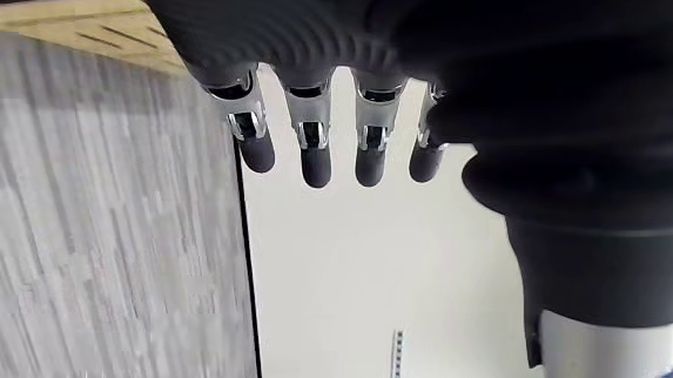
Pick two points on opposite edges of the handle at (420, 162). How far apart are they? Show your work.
True span ≈ 1.7 cm
Opposite edges: (409, 159), (438, 167)
Span in pixels = √((438 - 409)² + (167 - 159)²) = 30 px
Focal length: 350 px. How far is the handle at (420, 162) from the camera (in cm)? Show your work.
Distance from the camera = focal length · true span / span in pixels = 350 · 1.7 / 30 = 19.8 cm
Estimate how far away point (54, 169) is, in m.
0.952
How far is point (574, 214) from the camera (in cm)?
7.2
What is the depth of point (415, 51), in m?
0.065
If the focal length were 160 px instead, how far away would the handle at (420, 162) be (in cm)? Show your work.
Distance from the camera = focal length · true span / span in pixels = 160 · 1.7 / 30 = 9.1 cm
